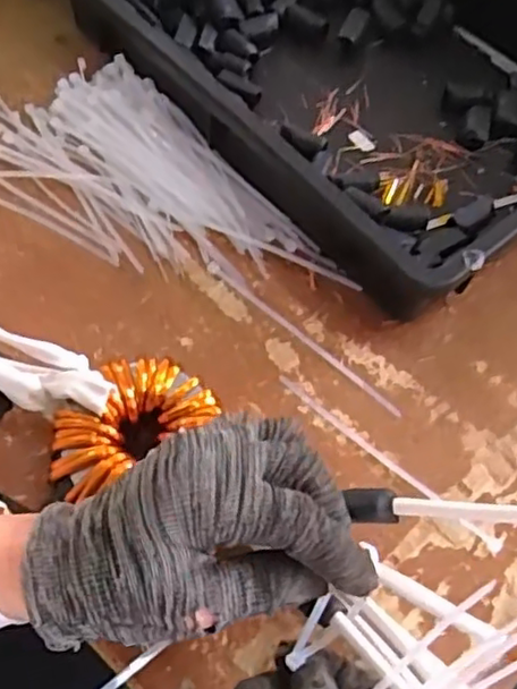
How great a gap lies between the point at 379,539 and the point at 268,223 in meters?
0.21

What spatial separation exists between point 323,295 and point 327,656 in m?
0.22

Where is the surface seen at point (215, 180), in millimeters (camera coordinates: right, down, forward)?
(-29, -101, 467)

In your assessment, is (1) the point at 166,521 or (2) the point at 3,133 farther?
(2) the point at 3,133

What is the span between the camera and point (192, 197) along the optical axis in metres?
0.46

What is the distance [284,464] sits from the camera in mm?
278

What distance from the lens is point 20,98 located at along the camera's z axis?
0.51 meters

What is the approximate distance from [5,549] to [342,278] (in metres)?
0.26

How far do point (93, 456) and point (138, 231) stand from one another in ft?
0.57

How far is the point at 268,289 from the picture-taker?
0.45m

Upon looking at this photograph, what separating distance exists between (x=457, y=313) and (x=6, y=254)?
28.1cm

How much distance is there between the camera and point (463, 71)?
53.8cm

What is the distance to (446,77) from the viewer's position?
0.54 meters

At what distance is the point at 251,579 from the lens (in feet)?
0.87

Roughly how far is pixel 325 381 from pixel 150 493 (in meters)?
0.19

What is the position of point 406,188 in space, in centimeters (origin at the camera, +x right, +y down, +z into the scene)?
(9.3, -9.8, 48.5)

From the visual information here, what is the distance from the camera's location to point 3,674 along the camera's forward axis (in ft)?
1.56

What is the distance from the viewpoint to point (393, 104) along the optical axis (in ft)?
1.74

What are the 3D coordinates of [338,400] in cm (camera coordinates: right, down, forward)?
(4.4, 3.4, 41.2)
